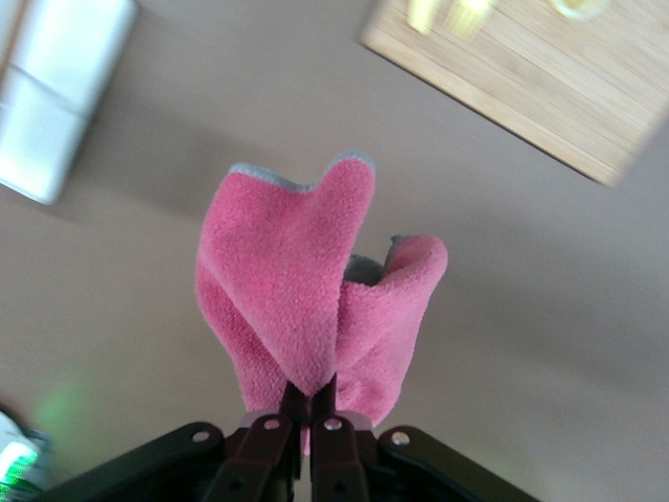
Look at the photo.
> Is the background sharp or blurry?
Blurry
> How far does the cloth seen at (304, 303) lie from the point of view of this shot? Give it in mm. Digits only.
135
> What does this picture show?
A black gripper holds a folded pink cloth with grey edging above a plain greyish surface, with a wooden board and a pale, shiny object partly in view.
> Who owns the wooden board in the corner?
Can't tell from the photo.
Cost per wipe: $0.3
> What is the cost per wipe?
The cost per wipe is $0.3.
